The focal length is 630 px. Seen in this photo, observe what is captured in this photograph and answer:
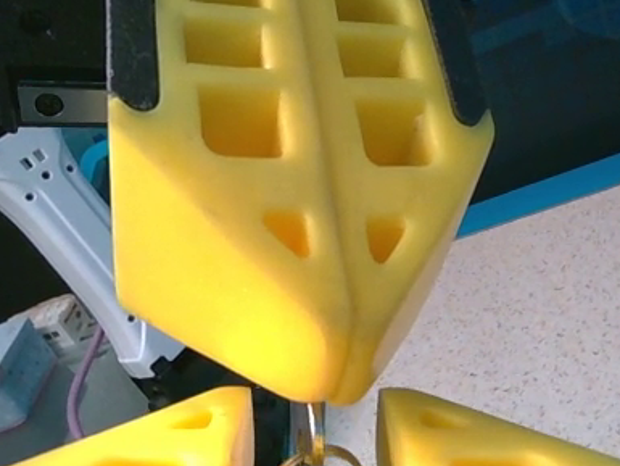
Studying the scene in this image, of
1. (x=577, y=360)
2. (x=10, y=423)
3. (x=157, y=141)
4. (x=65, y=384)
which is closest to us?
(x=157, y=141)

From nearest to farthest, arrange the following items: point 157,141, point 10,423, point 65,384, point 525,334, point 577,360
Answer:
point 157,141, point 577,360, point 525,334, point 10,423, point 65,384

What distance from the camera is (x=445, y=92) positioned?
8.5 cm

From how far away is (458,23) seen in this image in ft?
0.30

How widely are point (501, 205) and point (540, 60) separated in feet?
0.56

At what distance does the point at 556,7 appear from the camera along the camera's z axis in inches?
25.74

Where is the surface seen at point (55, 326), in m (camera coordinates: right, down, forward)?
(-0.341, 0.124, 0.852)

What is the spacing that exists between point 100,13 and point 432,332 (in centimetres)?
52.9

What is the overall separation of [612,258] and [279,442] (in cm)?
34.2

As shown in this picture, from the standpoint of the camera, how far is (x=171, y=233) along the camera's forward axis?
73 millimetres

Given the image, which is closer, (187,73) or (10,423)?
(187,73)

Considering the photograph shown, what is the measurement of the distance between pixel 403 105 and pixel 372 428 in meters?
0.49

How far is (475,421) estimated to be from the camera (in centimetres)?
8.0

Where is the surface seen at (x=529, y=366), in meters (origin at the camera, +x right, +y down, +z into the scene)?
(0.178, 0.108, 0.522)

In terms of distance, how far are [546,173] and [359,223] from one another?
0.74 meters

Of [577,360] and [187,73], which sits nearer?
[187,73]

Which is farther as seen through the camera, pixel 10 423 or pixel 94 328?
pixel 94 328

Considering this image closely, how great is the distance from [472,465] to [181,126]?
0.166 feet

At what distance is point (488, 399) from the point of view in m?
0.51

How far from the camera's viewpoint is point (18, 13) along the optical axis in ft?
0.37

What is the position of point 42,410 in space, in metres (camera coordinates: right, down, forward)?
(-0.327, 0.216, 0.783)

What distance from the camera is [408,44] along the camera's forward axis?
0.09 meters

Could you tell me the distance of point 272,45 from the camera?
80 millimetres
